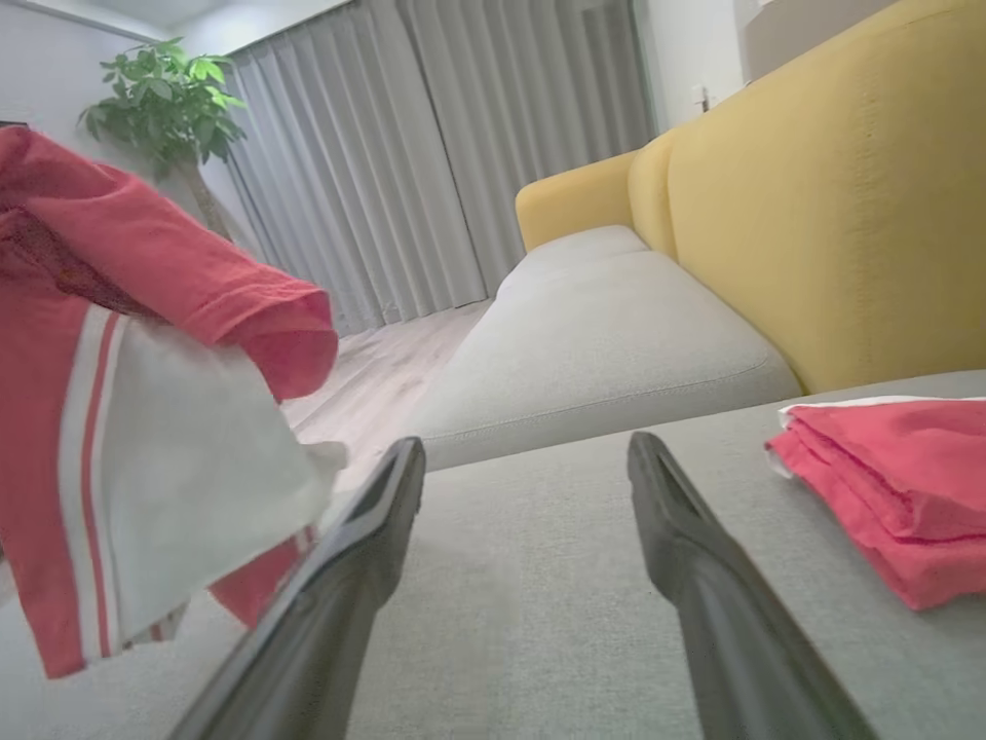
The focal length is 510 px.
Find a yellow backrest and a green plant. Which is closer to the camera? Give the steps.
Yellow backrest: pixel (914, 191), depth ≈ 45.7 cm
Green plant: pixel (161, 116), depth ≈ 278.8 cm
Compare the depths: 45.7 < 278.8
Closer: yellow backrest
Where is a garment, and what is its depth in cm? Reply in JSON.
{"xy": [115, 342], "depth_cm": 23.2}
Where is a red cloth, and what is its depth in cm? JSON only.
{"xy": [20, 234], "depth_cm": 22.6}
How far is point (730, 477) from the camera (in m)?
0.348
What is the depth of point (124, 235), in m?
0.234
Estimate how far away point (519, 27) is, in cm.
320.1
